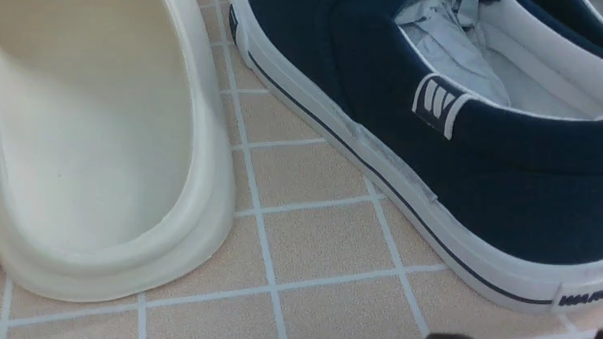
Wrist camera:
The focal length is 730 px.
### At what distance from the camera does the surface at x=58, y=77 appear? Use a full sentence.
From the viewpoint of this photo, the surface at x=58, y=77 is 12.6 in away.

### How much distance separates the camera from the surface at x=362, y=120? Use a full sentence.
Measured from the camera, the surface at x=362, y=120 is 11.6 in away.

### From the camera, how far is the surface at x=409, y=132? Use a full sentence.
Measured from the camera, the surface at x=409, y=132 is 10.5 in away.

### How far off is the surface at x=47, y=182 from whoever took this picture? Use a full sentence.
The surface at x=47, y=182 lies at roughly 10.7 in from the camera.

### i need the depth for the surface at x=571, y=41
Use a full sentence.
From the lens, the surface at x=571, y=41 is about 10.9 in away.

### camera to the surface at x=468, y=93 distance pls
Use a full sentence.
The z-distance from the camera to the surface at x=468, y=93 is 9.3 in.

